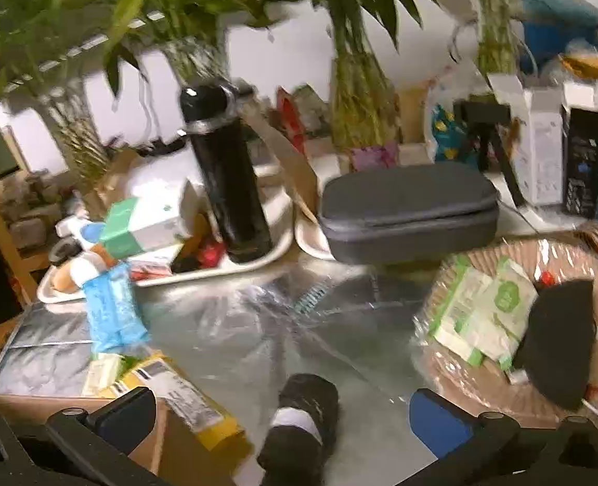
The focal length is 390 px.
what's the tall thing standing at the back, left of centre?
It's a black bottle or flask with a silver band near the top.
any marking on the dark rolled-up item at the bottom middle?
Yes, it has a white band around its middle.
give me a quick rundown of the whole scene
It's a cluttered table with a shiny silver covering, seen from between two gripper fingers. Leafy stems in glass vases stand along the back, with a tray of assorted items at left and a grey zip case near the middle. Packets, a dark rolled item and a round plastic-covered container holding green and white packets sit closer to the camera.
How far away from the viewer does the plastic-wrapped basket at (524, 388) sit?
27.6 centimeters
